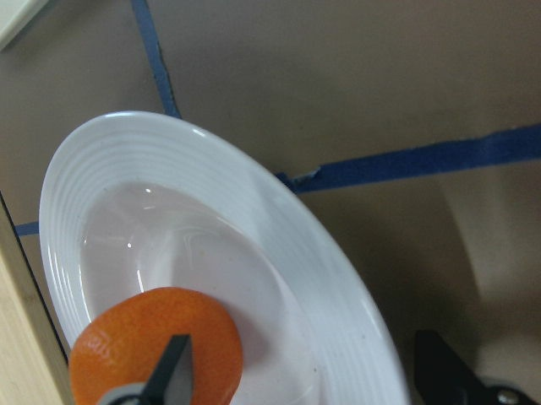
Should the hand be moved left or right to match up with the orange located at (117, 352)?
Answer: left
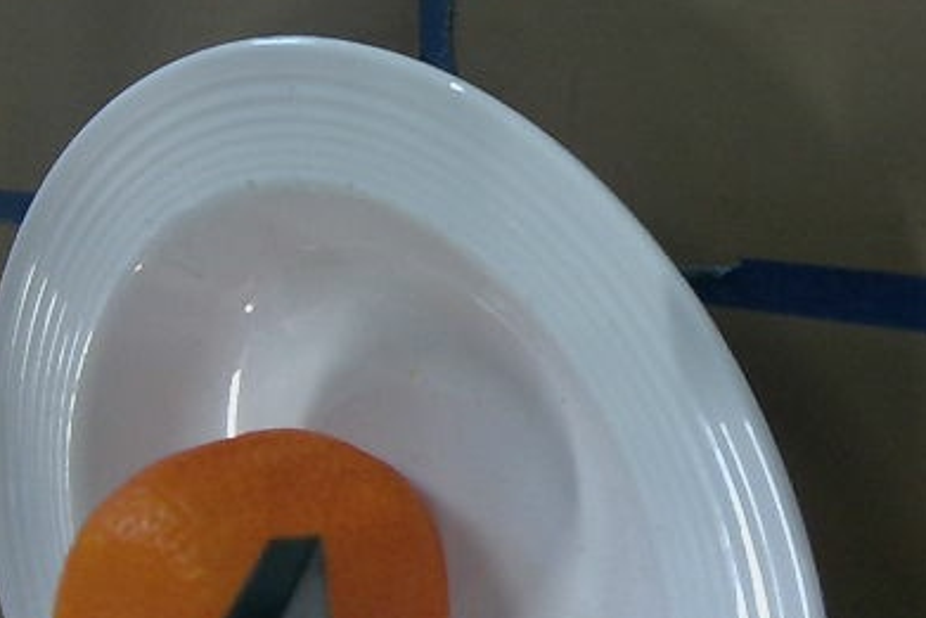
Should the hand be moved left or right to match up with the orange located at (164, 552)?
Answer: left
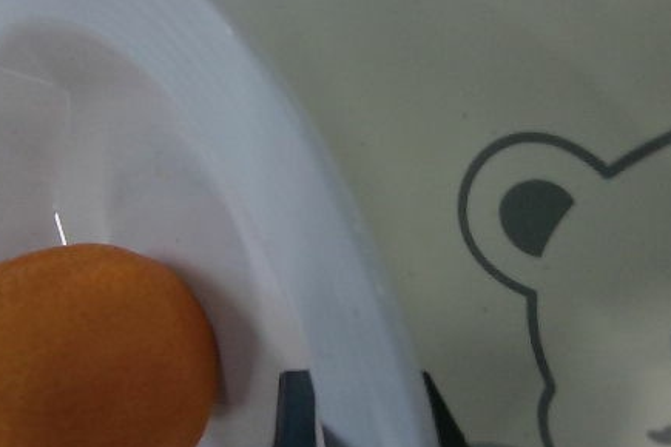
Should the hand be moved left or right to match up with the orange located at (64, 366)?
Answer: left
